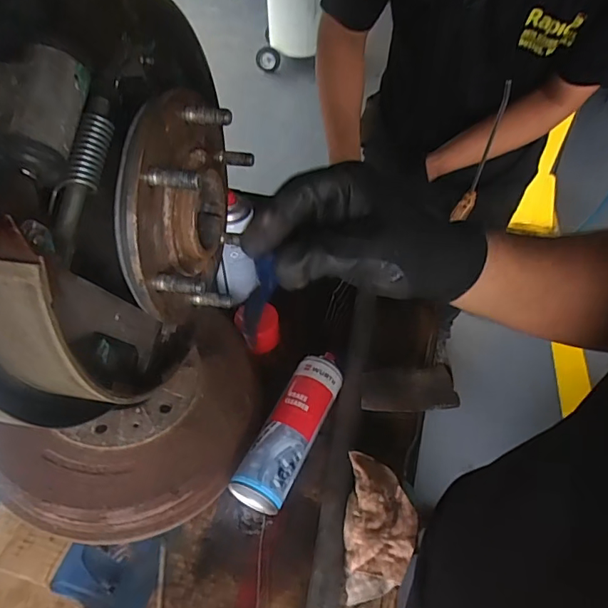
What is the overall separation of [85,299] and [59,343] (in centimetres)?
5.9

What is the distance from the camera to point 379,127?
1.025m

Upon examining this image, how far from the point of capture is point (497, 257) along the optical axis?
33.0 centimetres

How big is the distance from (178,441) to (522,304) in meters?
0.391

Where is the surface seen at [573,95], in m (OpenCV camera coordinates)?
(0.457, -0.352, 0.818)

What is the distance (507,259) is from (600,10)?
64.3 centimetres

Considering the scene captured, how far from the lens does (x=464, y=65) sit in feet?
2.551

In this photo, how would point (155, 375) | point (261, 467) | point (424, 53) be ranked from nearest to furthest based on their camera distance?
point (155, 375) < point (261, 467) < point (424, 53)

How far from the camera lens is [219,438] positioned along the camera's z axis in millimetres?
573

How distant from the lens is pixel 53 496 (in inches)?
19.83

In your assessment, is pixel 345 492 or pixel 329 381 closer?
pixel 345 492

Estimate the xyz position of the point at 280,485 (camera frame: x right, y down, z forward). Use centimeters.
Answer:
(-2.7, 20.6, 55.0)

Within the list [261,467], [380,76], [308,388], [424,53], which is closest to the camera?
[261,467]

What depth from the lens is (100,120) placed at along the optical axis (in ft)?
1.013

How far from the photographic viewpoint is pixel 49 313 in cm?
26.2

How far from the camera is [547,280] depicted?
1.125ft

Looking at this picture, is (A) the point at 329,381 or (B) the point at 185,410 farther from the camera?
(A) the point at 329,381

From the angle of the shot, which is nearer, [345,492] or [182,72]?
[182,72]

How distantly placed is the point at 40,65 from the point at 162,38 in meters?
0.150

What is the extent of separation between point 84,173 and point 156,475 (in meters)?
0.343

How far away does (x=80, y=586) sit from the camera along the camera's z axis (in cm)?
53.8

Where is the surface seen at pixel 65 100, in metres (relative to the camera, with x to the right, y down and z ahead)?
(-0.129, -0.110, 0.268)

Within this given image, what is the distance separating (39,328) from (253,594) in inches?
16.22
